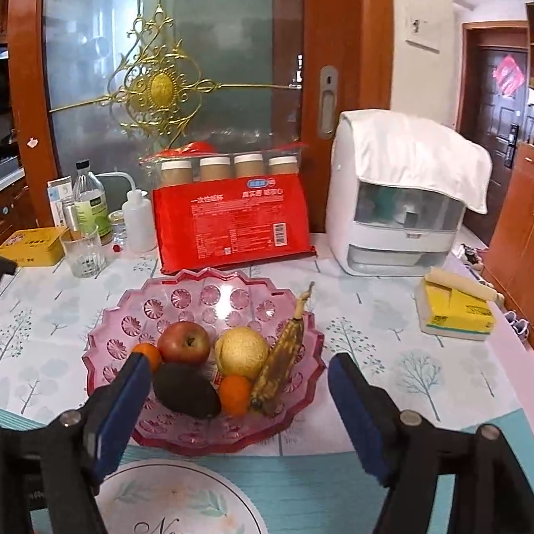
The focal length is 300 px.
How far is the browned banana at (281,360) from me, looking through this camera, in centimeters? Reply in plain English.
The estimated depth of the browned banana at (281,360) from the camera is 31.2 cm.
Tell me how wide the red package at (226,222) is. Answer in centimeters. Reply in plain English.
The red package at (226,222) measures 15.1 cm across.
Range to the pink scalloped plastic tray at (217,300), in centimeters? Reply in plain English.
The estimated depth of the pink scalloped plastic tray at (217,300) from the camera is 43.8 cm.
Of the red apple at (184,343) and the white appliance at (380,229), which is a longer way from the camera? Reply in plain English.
Of the red apple at (184,343) and the white appliance at (380,229), the more remote from the camera is the white appliance.
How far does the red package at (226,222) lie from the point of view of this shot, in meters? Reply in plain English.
From the viewpoint of this photo, the red package at (226,222) is 0.519 m away.
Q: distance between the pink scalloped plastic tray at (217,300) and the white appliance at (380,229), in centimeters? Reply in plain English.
The straight-line distance between the pink scalloped plastic tray at (217,300) and the white appliance at (380,229) is 29.2 cm.
